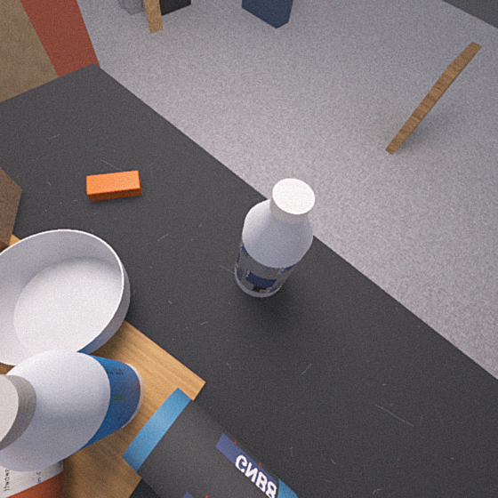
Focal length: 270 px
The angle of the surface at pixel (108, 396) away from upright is 0 degrees.
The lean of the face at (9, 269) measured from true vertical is 5 degrees.
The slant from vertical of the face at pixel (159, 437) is 88 degrees.
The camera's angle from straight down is 27 degrees.
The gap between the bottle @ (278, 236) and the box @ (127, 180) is 6.0 in.
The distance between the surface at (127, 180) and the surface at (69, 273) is 5.1 in.
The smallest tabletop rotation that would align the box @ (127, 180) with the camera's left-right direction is 15 degrees.
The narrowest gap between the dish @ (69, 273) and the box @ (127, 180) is 2.9 in.
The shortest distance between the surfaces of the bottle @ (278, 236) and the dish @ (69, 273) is 4.3 in.
